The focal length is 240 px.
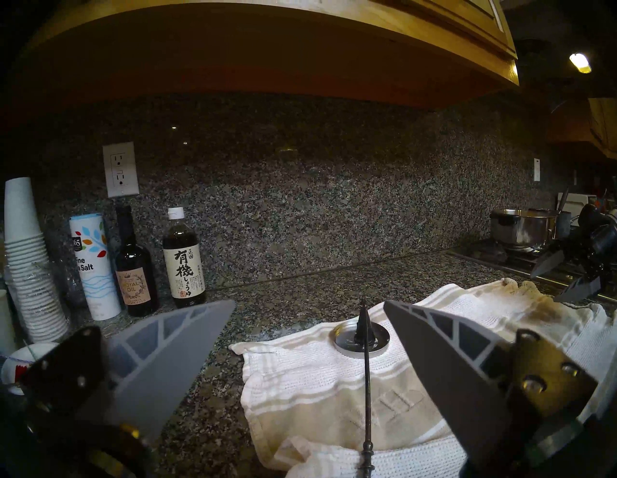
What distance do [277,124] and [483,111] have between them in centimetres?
79.0

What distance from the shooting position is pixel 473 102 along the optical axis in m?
0.736

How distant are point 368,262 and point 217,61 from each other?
23.58 inches

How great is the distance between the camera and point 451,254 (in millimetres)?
719

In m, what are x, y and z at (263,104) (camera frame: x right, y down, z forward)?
(-0.101, -0.308, 0.519)

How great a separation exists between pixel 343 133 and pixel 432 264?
436mm

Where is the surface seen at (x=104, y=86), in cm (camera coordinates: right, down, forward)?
(-39.0, -29.2, 35.2)

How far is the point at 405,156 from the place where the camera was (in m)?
0.667

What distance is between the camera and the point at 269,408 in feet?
0.731

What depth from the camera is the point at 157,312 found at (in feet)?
1.455

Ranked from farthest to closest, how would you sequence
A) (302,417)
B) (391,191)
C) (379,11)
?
(391,191) > (379,11) > (302,417)

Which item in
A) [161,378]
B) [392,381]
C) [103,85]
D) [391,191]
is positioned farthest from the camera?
[391,191]

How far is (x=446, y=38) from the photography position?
33.8 centimetres

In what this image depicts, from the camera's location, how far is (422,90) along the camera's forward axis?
0.531 metres

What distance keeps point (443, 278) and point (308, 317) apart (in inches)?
13.85

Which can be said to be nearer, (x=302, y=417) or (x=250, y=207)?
(x=302, y=417)

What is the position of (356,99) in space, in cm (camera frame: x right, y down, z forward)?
(12.9, -36.6, 58.9)

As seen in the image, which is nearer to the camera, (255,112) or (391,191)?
(255,112)

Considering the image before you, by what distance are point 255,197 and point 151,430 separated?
1.705 ft

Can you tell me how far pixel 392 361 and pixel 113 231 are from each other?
57.8 centimetres

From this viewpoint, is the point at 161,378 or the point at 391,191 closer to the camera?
the point at 161,378

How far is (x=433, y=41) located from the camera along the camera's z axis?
330 millimetres

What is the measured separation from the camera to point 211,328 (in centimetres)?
9.2
